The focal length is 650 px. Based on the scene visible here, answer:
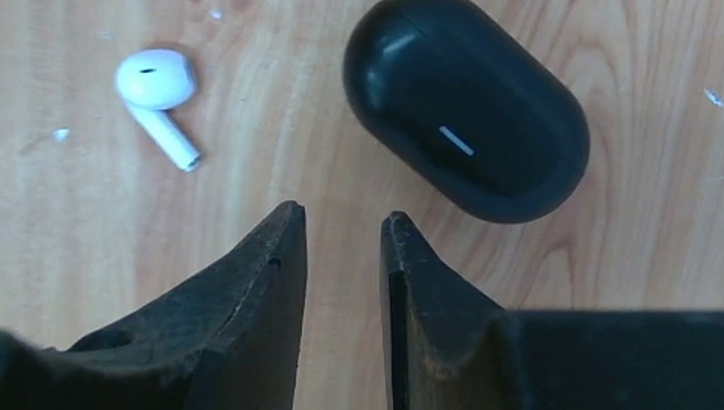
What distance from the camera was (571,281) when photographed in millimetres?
187

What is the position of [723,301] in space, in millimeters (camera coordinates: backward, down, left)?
(-192, 28, -105)

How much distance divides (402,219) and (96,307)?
0.095 m

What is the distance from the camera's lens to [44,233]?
174 mm

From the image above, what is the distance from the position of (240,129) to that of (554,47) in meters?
0.085

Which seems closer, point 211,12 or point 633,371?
point 633,371

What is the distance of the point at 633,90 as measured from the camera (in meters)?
0.172

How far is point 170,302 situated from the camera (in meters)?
0.094

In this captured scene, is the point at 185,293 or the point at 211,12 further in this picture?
the point at 211,12

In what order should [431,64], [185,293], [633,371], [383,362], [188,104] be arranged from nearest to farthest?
[633,371], [185,293], [431,64], [188,104], [383,362]

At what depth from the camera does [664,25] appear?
0.550 ft

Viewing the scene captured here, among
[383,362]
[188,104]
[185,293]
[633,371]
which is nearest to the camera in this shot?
[633,371]

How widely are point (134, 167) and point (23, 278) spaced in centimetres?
4.4

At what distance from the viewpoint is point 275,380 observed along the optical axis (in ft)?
0.364

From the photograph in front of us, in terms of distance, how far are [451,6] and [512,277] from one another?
0.079 meters

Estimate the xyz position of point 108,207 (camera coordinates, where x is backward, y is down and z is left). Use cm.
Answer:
(-17.3, 0.0, 6.7)

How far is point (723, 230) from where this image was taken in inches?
7.29

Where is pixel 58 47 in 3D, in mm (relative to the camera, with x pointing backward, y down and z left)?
(-161, -40, 77)

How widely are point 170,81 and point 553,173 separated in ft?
0.311

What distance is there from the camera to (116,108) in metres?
0.166

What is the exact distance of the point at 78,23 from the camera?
6.29 inches

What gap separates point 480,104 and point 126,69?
0.086m
